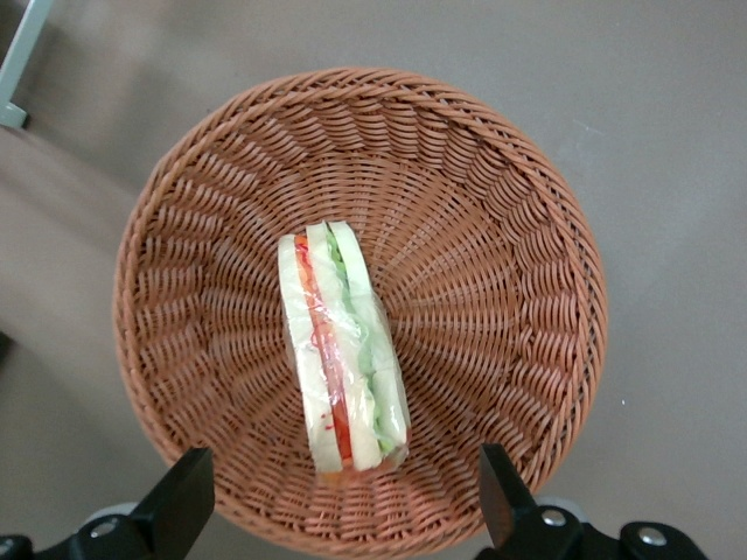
(1) left or right: which way must the basket located at <490, 268> shift to be centred horizontally in the frame? Format: JSON
Solution: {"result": "left"}
(2) where is the basket located at <490, 268> relative to the wrapped wedge located at <340, 351> in camera left/right, up/down, forward/back terms? (Unit: millimetres) Positive means left and up and forward. Format: JSON
Solution: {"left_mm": -93, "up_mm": 44, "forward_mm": 73}
